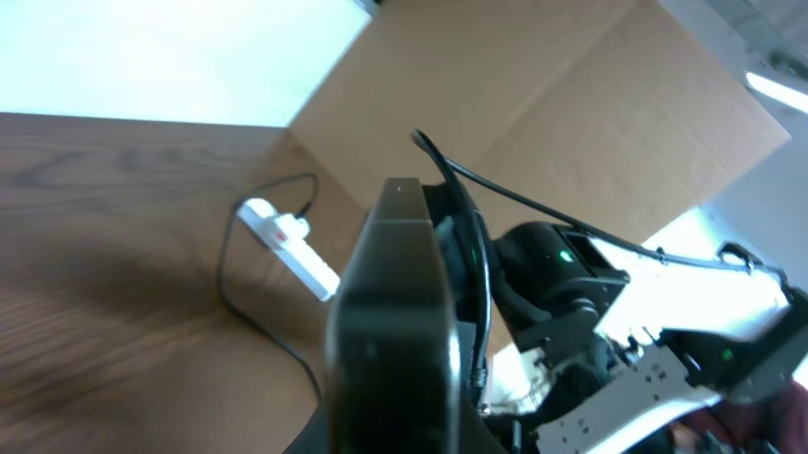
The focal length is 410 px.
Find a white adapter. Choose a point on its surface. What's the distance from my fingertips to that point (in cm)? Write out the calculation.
Where the fingertips would meet: pixel (402, 372), depth ≈ 9.5 cm
White adapter: pixel (282, 231), depth ≈ 64.4 cm
Ahead = object depth − fingertip depth = 64.4 − 9.5 = 54.9 cm
Right of the fingertips ≈ -19.5 cm
Down from the fingertips ≈ -2.8 cm
Straight-line distance = √(ahead² + right² + down²) = √(54.9² + (-19.5)² + (-2.8)²) = 58.3 cm
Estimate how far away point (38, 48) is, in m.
0.451
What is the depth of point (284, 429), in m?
0.453
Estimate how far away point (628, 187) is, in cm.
90.3
